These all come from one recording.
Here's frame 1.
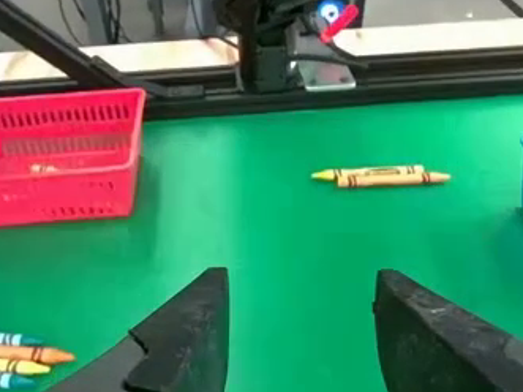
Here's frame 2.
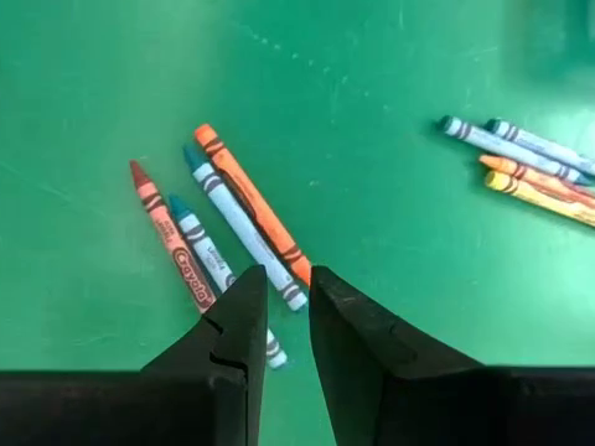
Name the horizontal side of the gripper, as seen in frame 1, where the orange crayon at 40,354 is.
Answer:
Left
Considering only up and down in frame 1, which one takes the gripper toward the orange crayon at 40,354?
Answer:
Down
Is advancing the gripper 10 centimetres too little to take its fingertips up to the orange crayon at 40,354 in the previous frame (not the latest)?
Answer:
Yes
